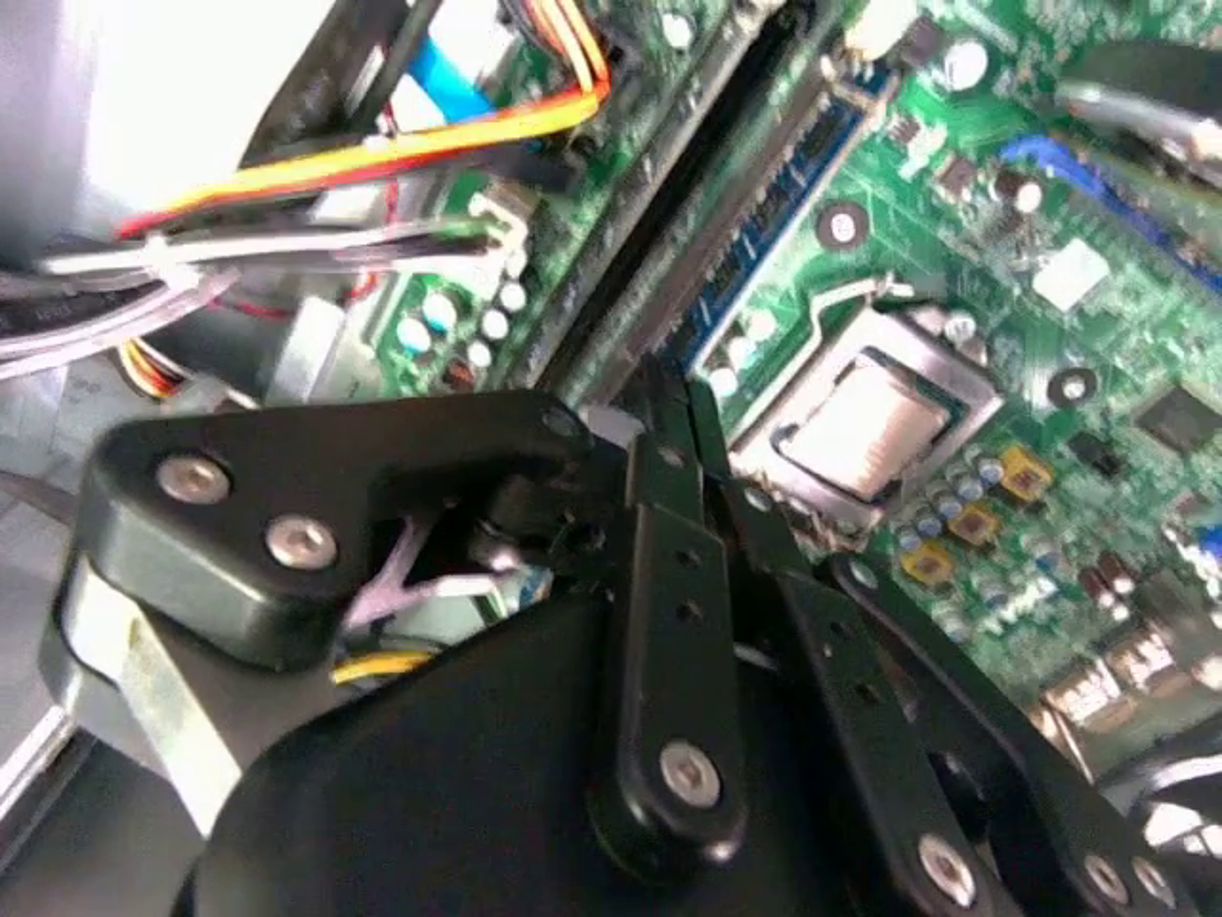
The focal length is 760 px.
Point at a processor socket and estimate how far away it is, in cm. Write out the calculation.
Position in the image: (875, 405)
Opposite edges: (792, 497), (936, 339)
Size in pixels = √((936 - 792)² + (497 - 339)²) = 214 px
Physical size ≈ 5.5 cm
Depth = focal length · physical size / size in pixels = 760 · 5.5 / 214 = 19.5 cm
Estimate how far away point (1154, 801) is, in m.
0.189
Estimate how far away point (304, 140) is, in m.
0.121
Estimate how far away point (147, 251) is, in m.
0.126
